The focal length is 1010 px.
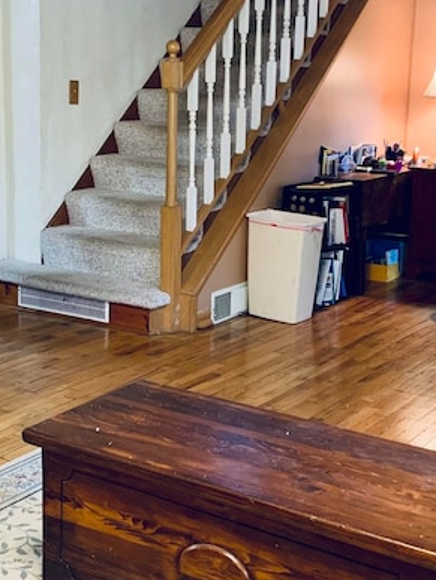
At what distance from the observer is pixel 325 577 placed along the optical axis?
2082 mm

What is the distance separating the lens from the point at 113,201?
5.68m

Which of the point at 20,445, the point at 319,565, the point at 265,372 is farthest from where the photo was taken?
the point at 265,372

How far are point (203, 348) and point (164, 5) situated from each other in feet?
8.26

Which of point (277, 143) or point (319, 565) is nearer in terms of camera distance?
point (319, 565)

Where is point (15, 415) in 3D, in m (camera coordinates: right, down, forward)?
(-0.78, 0.48, 3.87)

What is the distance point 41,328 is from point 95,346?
43 centimetres

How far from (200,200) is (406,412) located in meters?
1.86

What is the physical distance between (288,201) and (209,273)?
0.79 meters

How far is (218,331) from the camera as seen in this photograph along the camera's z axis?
517 centimetres

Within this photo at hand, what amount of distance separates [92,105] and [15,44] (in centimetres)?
62

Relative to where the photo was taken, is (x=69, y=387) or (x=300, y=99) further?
(x=300, y=99)

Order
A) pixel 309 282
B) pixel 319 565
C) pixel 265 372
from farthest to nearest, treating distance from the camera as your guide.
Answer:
pixel 309 282 → pixel 265 372 → pixel 319 565

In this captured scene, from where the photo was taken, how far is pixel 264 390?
13.9 feet

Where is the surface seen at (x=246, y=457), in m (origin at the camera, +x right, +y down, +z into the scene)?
(0.06, 0.38, 2.31)

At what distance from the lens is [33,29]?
17.7 ft

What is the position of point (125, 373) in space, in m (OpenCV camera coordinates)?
(-0.41, 0.37, 4.41)

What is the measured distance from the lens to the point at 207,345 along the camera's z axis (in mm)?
4908

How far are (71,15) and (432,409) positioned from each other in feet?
9.87

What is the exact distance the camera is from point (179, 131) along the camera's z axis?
233 inches

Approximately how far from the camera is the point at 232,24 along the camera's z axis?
5.30 meters

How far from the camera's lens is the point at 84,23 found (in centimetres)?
568

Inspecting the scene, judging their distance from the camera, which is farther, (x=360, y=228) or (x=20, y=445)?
(x=360, y=228)
